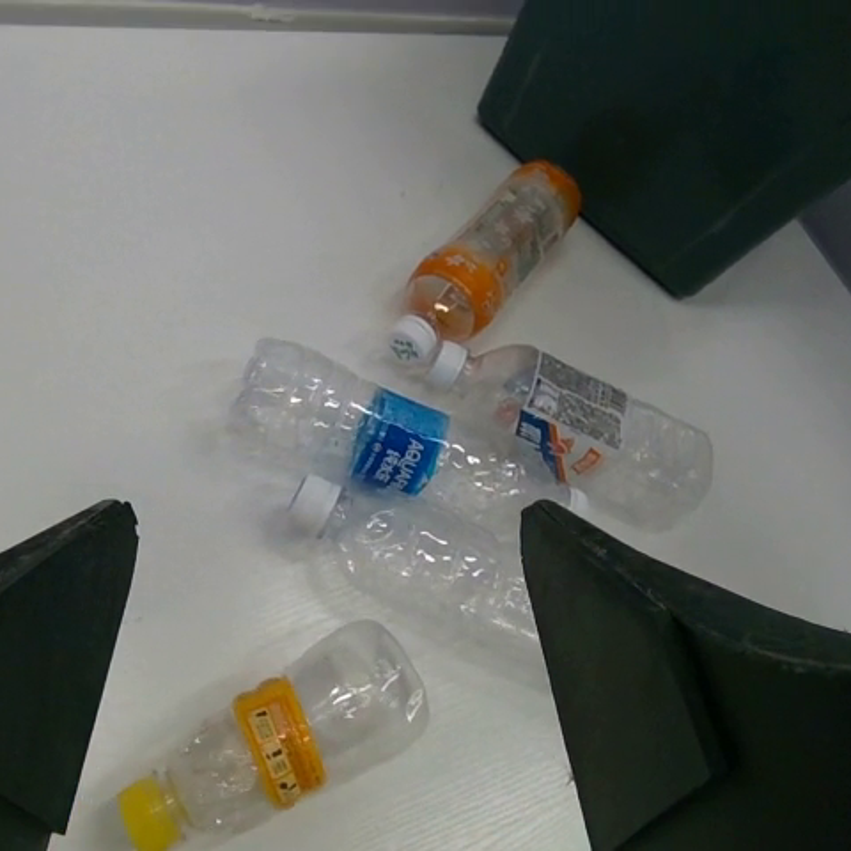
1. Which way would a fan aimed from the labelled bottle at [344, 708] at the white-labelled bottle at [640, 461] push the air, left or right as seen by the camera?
right
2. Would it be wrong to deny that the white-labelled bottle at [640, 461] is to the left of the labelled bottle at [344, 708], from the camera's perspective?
no
